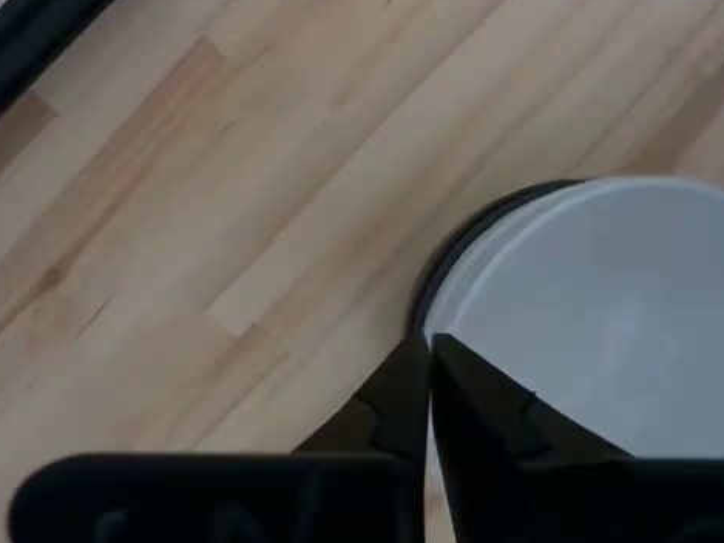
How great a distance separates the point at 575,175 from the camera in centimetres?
27.8

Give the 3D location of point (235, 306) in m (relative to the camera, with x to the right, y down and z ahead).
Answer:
(-0.066, 0.018, 0.266)

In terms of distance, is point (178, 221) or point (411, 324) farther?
point (411, 324)

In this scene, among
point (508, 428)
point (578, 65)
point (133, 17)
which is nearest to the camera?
point (508, 428)

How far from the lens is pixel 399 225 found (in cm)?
27.0

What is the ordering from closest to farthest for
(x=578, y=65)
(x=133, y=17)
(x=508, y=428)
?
(x=508, y=428) → (x=133, y=17) → (x=578, y=65)

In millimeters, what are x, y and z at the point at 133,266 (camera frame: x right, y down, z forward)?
(-114, -3, 257)

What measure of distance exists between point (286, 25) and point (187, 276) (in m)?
0.135

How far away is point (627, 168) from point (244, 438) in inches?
10.48

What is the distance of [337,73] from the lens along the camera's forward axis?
25.4 centimetres

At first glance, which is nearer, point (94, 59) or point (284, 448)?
point (94, 59)

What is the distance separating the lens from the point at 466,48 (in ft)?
0.852

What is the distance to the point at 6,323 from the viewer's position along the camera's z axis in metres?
0.254

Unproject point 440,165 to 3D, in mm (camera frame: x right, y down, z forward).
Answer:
(43, -57, 267)

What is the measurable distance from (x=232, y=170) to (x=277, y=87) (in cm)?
4.7

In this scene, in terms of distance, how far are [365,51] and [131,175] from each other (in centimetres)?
13.1

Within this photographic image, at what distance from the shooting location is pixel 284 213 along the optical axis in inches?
10.30

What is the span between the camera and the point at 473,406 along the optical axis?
0.071 metres

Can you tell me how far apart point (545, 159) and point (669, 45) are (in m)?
0.098

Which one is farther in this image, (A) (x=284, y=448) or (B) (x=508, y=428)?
(A) (x=284, y=448)

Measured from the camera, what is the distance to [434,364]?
89 millimetres

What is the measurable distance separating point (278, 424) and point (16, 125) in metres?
0.195

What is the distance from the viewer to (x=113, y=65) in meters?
0.242
